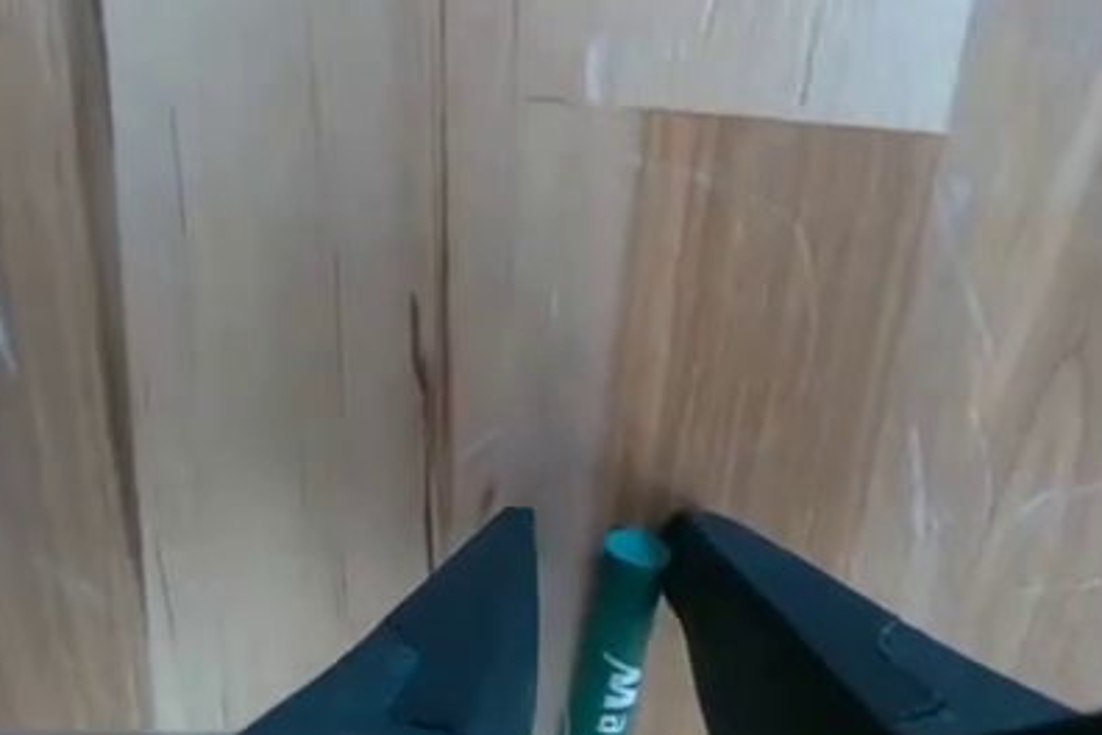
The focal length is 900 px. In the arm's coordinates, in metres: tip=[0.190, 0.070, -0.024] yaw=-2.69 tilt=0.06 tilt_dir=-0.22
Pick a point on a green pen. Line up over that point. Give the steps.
Green pen: at (605, 691)
Where the gripper would land: (615, 541)
Offset right in the image ≈ -0.001 m
Offset up in the image ≈ -0.016 m
Image right, in the arm's axes = (cos(yaw), sin(yaw)) = (cos(-2.69), sin(-2.69)) = (-0.900, -0.436)
Image up, in the arm's axes = (-sin(yaw), cos(yaw)) = (0.436, -0.900)
Move = offset right × image right + offset up × image up = -0.001 × (-0.900, -0.436) + (-0.016) × (0.436, -0.900) = (-0.006, 0.015) m
Goal = tip + move = (0.190, 0.070) + (-0.006, 0.015) = (0.184, 0.085) m
Distance to move = √((-0.006)² + 0.015²) = 0.016 m
Lined up already (within 0.02 m)? 0.016 < 0.02, so yes
